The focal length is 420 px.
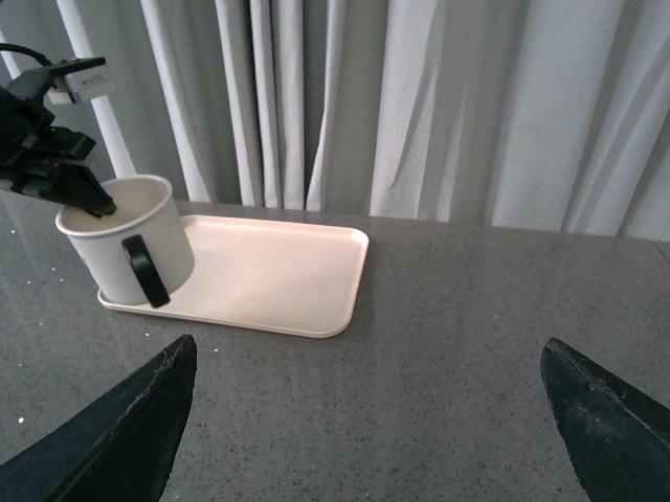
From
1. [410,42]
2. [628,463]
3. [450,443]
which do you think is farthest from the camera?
[410,42]

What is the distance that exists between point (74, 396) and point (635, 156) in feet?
2.294

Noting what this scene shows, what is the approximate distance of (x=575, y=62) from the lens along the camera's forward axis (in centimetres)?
48.9

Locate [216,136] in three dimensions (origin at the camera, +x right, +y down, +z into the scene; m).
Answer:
(-0.199, -0.200, 0.695)

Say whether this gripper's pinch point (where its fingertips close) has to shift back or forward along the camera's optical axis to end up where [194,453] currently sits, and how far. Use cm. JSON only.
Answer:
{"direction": "forward", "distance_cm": 23.7}

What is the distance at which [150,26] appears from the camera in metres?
0.577

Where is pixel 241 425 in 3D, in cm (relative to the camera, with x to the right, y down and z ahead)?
(-8.1, 14.7, 36.0)

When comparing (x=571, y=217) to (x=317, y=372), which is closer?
(x=317, y=372)

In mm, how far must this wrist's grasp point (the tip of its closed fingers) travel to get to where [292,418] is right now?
294

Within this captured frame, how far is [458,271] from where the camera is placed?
0.555 m

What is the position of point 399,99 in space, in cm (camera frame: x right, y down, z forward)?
(8.6, -20.9, 55.5)

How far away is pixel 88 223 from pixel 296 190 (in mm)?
362

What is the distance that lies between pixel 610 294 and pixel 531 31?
0.335 meters

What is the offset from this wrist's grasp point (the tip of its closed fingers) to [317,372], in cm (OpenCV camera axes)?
(-2.5, 9.2, 30.7)

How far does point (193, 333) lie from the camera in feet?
1.497

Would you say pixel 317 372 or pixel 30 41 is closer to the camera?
pixel 317 372

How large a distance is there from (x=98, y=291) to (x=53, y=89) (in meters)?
0.256

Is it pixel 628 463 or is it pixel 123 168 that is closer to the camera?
pixel 628 463

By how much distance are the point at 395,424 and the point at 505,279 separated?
0.887 ft

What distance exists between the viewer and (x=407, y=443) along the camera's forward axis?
1.127ft

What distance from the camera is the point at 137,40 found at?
628 mm

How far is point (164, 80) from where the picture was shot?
2.032 feet

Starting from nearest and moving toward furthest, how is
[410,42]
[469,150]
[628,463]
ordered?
[628,463]
[410,42]
[469,150]

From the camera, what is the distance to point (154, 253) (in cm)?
37.0

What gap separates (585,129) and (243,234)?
49.0cm

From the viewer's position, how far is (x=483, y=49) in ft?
1.714

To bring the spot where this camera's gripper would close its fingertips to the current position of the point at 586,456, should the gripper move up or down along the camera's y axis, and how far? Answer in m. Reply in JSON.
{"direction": "down", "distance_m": 0.018}
